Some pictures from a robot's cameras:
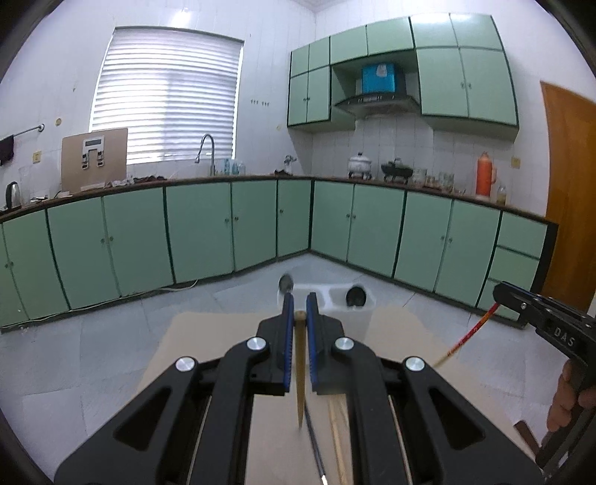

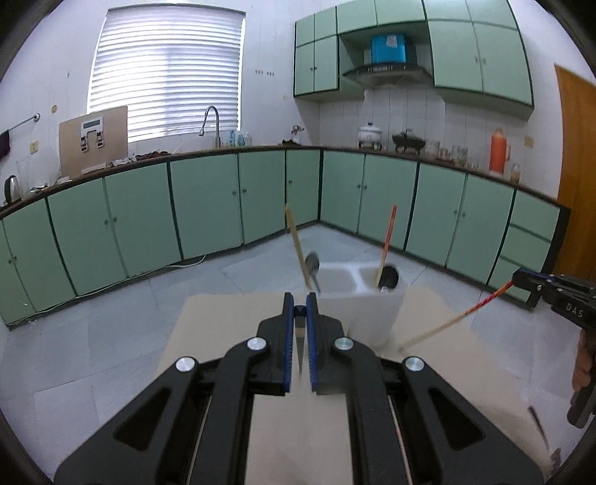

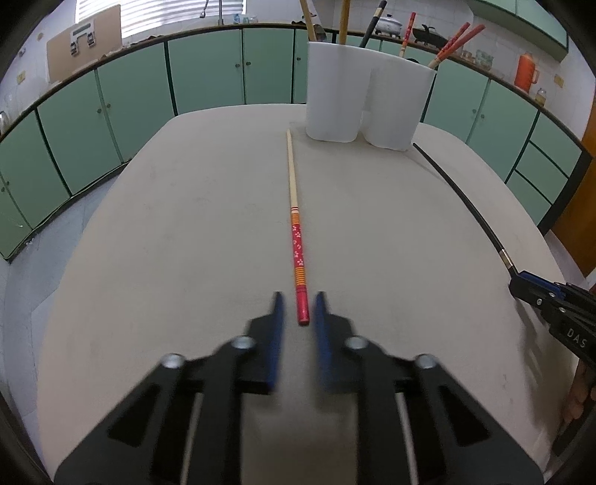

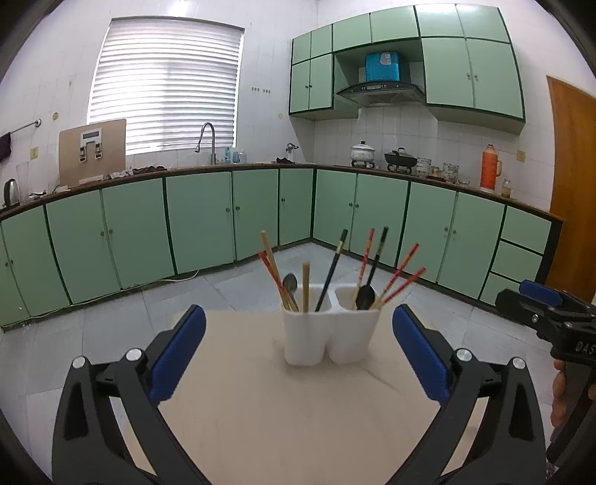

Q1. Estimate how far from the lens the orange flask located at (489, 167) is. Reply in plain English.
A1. Approximately 3.6 feet.

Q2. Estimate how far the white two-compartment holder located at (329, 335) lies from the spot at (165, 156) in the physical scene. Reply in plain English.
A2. It's about 6.5 feet.

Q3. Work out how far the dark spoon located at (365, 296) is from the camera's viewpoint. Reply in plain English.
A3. Approximately 1.2 feet.

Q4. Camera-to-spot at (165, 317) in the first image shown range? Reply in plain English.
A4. 3.9 feet from the camera.

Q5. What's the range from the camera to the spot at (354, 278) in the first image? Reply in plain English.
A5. About 6.2 feet from the camera.

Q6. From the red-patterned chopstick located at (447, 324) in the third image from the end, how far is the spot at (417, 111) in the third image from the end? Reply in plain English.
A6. It comes to 6.9 feet.

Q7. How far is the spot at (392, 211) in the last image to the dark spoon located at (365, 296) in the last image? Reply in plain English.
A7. Around 4.8 feet, point to point.

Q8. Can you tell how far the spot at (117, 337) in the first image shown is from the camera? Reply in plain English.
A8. Somewhere near 2.9 feet.

